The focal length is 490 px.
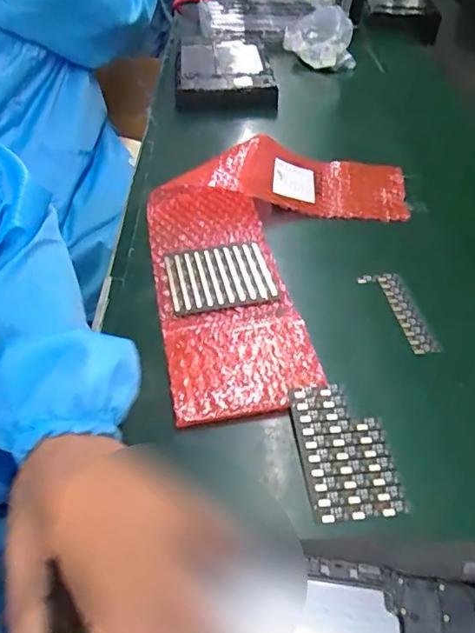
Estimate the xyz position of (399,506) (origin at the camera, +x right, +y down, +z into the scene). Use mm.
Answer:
(104, 123, 319)

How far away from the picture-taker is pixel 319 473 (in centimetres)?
33.2

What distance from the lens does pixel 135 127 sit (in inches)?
44.14

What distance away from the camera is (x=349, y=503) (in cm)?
32.0

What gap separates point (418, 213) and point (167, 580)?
1.488ft

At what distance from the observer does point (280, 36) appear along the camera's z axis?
0.896 m

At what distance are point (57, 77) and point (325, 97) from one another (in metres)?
0.453

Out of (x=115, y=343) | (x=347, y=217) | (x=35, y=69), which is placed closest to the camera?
(x=115, y=343)

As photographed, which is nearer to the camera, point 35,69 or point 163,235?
point 163,235

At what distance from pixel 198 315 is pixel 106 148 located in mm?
553

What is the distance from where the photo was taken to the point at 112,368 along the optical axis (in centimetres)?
31.4

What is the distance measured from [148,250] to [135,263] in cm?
2.1

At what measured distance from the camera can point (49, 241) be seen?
1.216 feet

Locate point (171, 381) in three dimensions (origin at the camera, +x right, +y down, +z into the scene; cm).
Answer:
(-5.2, 5.0, 37.8)

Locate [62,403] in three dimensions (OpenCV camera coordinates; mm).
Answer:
(-106, 53, 292)

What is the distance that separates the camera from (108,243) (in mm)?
792

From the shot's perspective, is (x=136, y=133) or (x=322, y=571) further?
(x=136, y=133)

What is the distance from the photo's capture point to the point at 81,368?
0.304m

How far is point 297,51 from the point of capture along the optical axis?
884 mm

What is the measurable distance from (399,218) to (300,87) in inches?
18.71

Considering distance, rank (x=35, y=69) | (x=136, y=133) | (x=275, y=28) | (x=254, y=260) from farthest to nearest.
(x=136, y=133) → (x=275, y=28) → (x=35, y=69) → (x=254, y=260)

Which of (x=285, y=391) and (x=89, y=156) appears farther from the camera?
(x=89, y=156)

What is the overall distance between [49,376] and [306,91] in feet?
2.550
